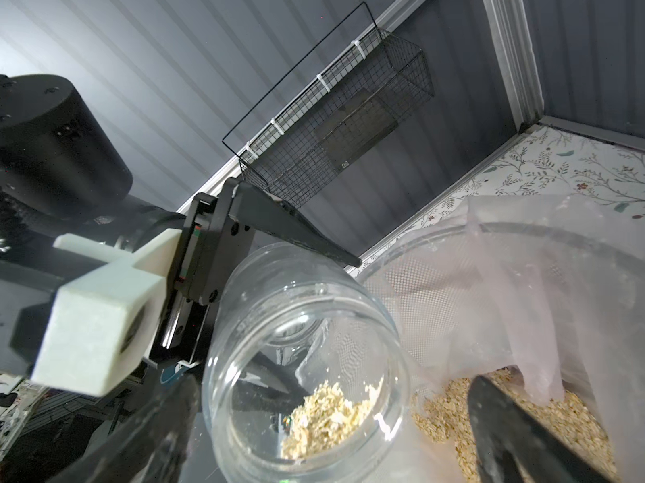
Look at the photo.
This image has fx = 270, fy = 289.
Relative to the camera, the surface at 96,455 sits at a depth of 0.066 m.
Comparing the surface at 66,333 and the surface at 239,112, the smaller distance from the camera belongs to the surface at 66,333.
Along the camera's viewing axis, the surface at 58,144 is 0.139 m out.
From where the picture was taken, the surface at 501,426 is about 0.075 m away.
